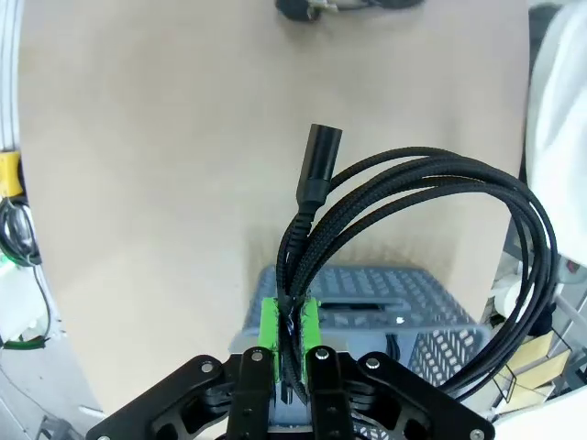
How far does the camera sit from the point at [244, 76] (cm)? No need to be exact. 29 centimeters
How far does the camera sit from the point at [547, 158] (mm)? 275 millimeters
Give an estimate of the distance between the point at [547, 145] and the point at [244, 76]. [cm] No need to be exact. 32 centimeters
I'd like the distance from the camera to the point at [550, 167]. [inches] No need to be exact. 11 inches
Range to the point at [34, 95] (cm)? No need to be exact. 28 centimeters
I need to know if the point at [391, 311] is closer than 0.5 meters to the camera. yep
